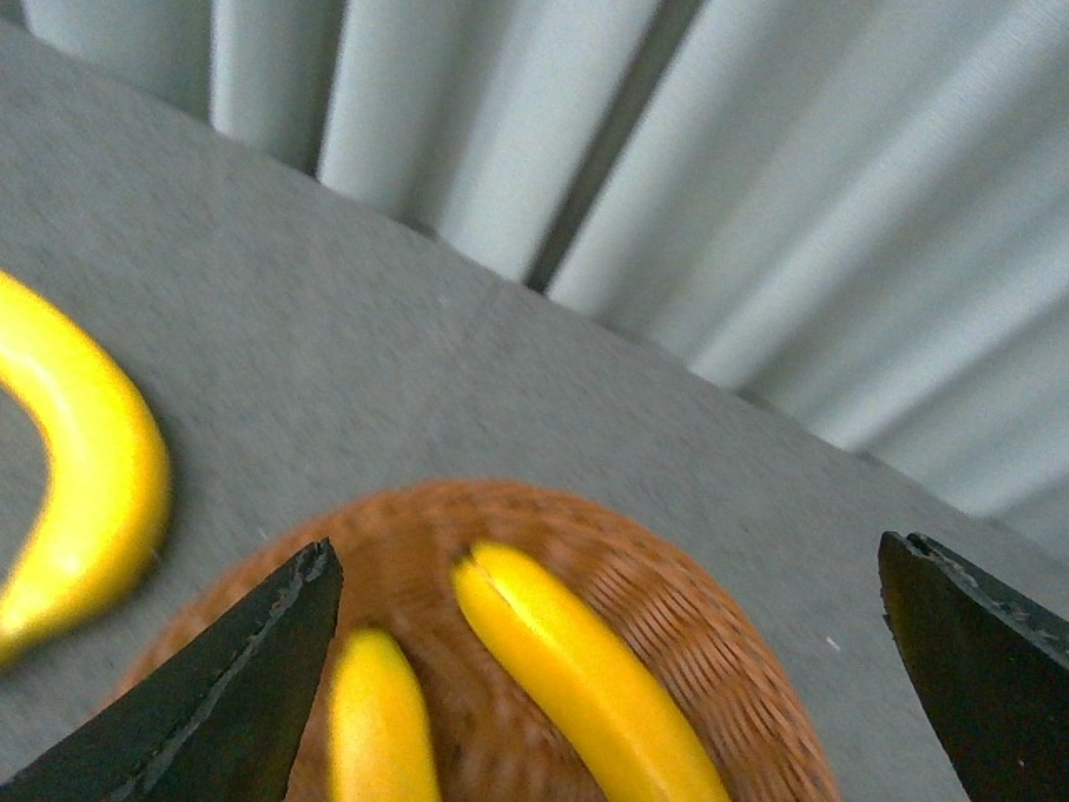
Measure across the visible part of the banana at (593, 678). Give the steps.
True size ≈ 4.2 cm
Edge pixels: (547, 715), (628, 650)
Size in pixels = √((628 − 547)² + (715 − 650)²) = 104 px
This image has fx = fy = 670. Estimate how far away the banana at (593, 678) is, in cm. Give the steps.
Depth = focal length × true size / size in pixels = 670 × 4.2 / 104 = 27.1 cm
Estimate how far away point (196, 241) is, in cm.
38.6
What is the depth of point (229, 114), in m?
0.423
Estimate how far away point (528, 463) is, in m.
0.376
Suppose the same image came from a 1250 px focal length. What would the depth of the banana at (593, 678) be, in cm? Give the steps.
Depth = focal length × true size / size in pixels = 1250 × 4.2 / 104 = 50.5 cm
